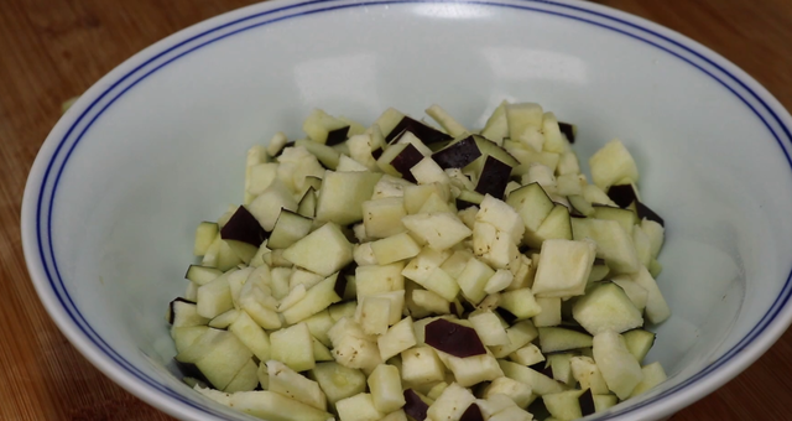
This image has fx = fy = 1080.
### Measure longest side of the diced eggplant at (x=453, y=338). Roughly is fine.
about 17 millimeters

